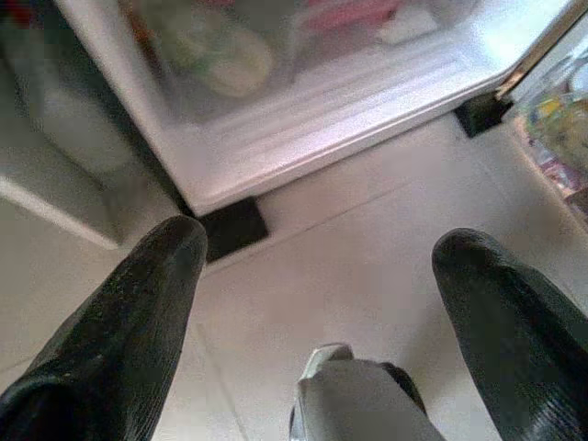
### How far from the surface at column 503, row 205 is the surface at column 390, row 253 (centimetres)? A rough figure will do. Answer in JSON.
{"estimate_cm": 23}

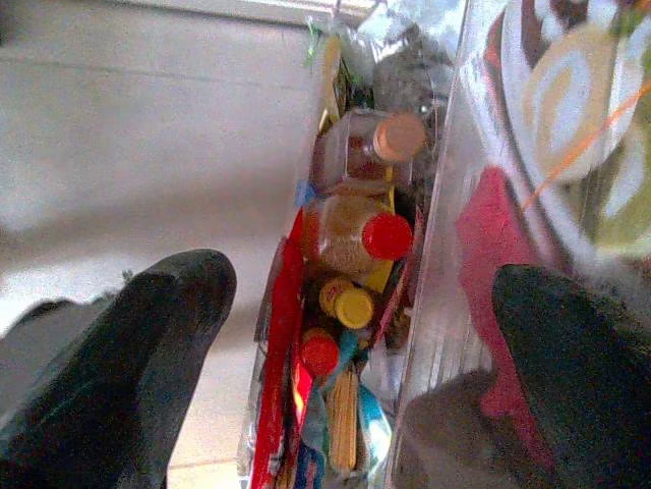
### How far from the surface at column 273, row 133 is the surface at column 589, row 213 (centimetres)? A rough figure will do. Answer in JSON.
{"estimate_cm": 60}

